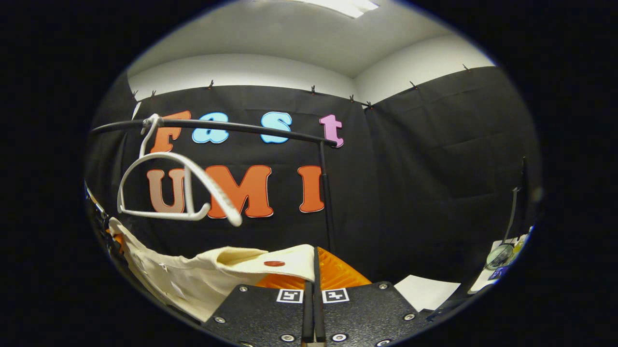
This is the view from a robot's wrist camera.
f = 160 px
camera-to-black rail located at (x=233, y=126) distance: 26.6 cm
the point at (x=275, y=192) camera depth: 84.7 cm
